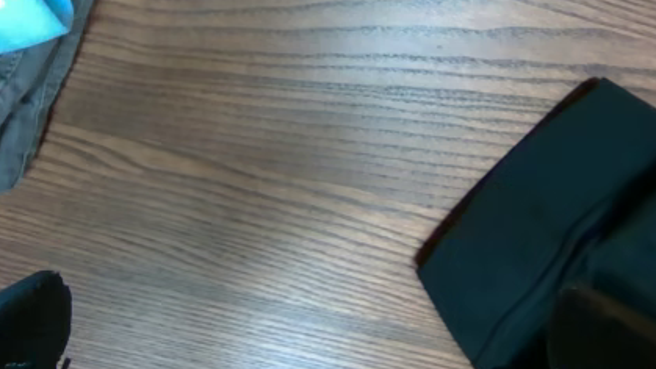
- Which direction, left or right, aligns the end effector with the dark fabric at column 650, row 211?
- Right, that's it.
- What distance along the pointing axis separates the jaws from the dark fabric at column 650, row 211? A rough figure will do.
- Still 0.15 m.
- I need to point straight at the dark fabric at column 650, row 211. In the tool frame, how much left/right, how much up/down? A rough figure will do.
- Go 0.18 m right and 0.09 m down.
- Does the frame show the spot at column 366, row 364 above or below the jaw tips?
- The spot at column 366, row 364 appears below the jaw tips in the frame.
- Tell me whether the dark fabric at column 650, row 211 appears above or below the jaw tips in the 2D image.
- In the 2D image, the dark fabric at column 650, row 211 is above the jaw tips.
